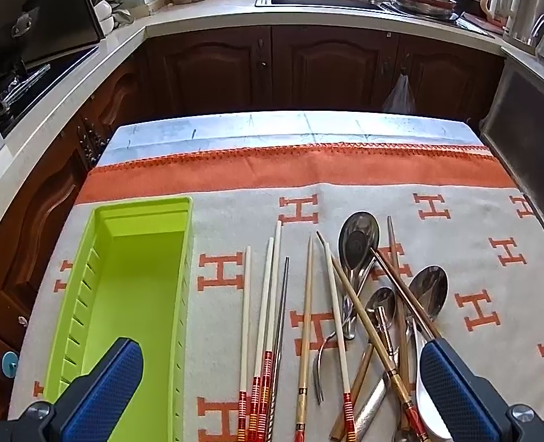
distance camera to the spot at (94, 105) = 22.7 inches
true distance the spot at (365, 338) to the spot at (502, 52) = 41.1 inches
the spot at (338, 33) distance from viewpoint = 31.6 inches
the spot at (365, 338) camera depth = 10.8 inches
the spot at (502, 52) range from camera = 29.9 inches
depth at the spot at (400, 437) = 8.2 inches
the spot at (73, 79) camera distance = 20.1 inches
